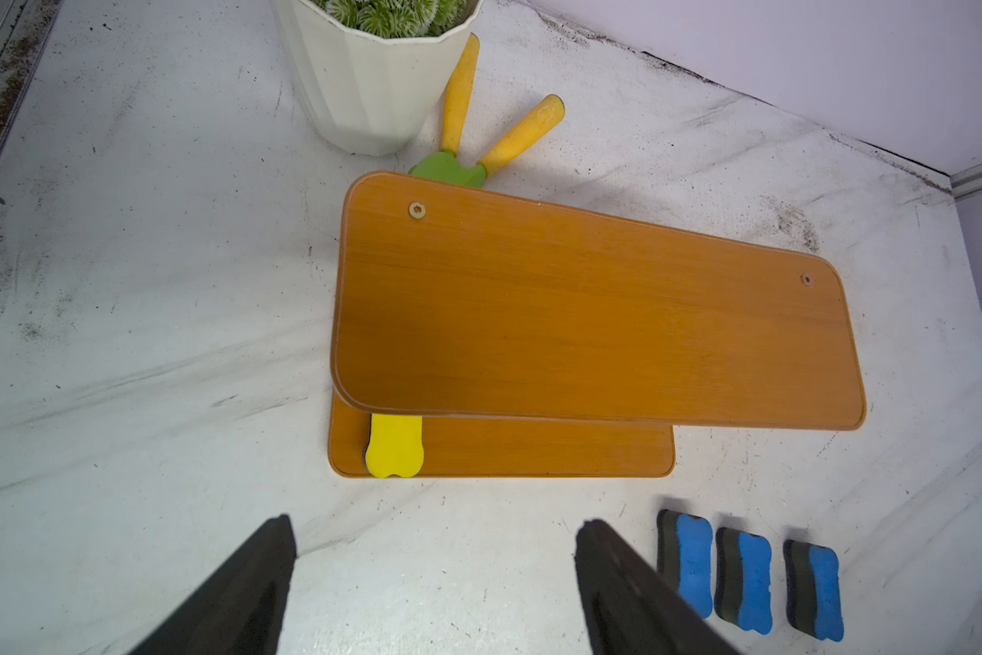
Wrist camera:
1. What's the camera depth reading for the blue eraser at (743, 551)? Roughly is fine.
approximately 0.32 m
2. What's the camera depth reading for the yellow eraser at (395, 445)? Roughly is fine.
approximately 0.25 m
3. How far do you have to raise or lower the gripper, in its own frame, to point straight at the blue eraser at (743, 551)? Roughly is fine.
down by 0.22 m
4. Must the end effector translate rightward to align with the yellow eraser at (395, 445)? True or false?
false
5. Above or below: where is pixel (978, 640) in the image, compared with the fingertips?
below
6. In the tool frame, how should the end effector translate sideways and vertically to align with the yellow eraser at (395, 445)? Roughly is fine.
left by 0.03 m, then down by 0.09 m
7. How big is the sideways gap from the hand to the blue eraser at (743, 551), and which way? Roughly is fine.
right by 0.26 m
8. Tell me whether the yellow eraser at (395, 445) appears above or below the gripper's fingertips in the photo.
above
